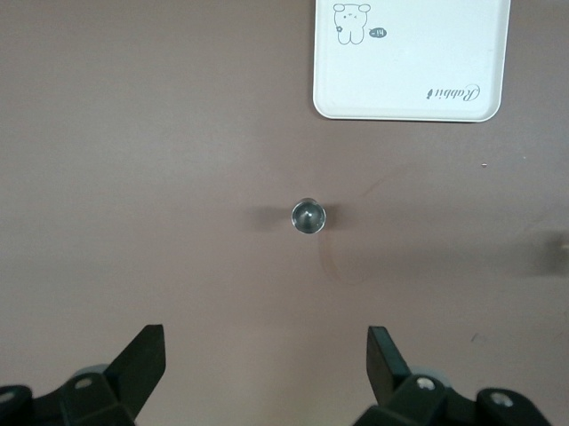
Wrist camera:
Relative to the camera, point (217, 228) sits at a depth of 60.5 cm.
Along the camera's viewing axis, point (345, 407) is 64.4 cm out.
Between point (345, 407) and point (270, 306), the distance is 24.3 cm.
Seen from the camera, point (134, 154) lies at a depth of 59.1 cm.
